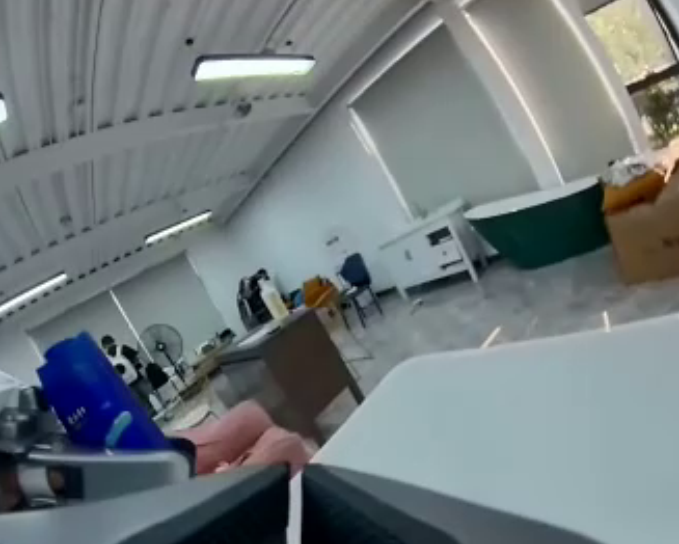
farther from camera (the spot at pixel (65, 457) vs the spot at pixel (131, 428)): The spot at pixel (131, 428)
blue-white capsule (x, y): Blue-white capsule not visible
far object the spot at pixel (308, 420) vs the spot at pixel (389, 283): The spot at pixel (389, 283)
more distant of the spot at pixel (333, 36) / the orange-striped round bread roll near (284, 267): No orange-striped round bread roll in view
